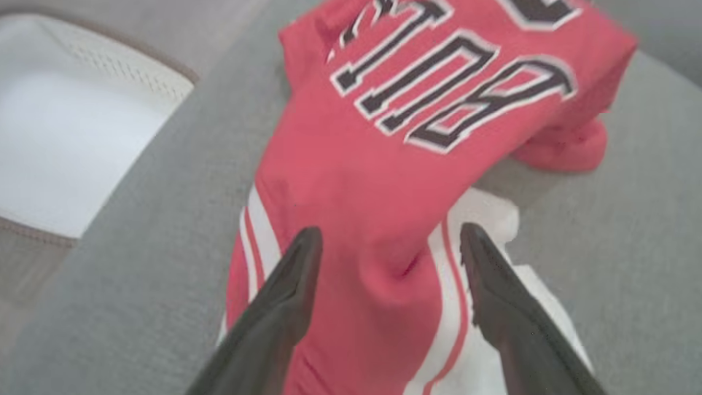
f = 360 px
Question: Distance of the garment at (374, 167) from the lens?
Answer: It's 0.132 meters away.

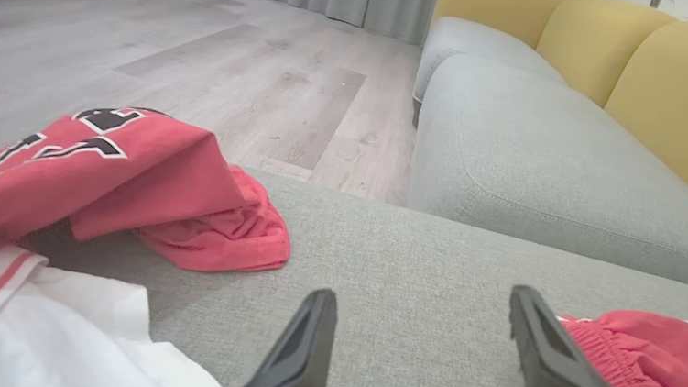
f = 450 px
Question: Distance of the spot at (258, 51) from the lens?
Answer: It's 2.252 meters away.

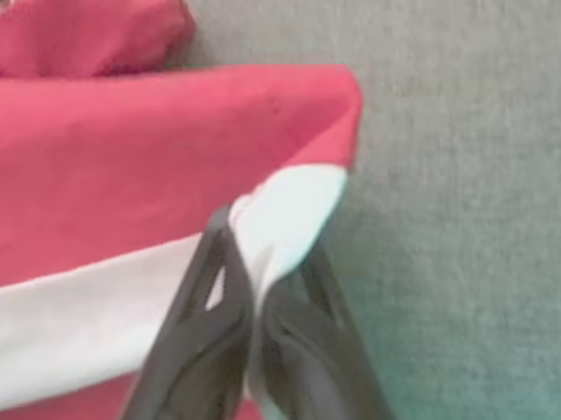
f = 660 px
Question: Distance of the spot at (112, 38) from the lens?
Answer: It's 0.149 meters away.

